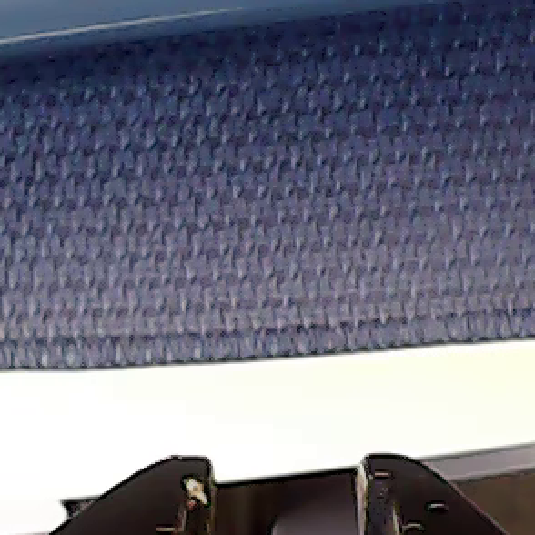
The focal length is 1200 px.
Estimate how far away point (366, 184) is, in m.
0.313
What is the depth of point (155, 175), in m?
0.316
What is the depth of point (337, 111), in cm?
31.2
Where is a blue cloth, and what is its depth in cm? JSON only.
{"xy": [215, 181], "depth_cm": 31.6}
